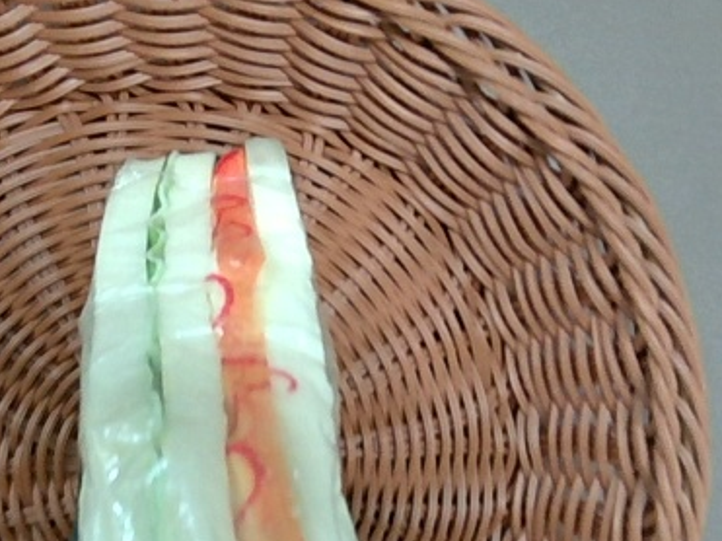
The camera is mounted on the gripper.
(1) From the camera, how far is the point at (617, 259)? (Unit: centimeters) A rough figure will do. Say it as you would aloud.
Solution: Twenty centimetres.
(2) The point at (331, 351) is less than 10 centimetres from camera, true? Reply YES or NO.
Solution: NO.
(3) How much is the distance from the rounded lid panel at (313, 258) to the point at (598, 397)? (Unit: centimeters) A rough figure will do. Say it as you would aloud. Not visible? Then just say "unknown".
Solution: unknown
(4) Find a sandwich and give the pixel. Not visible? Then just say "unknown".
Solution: (215, 489)
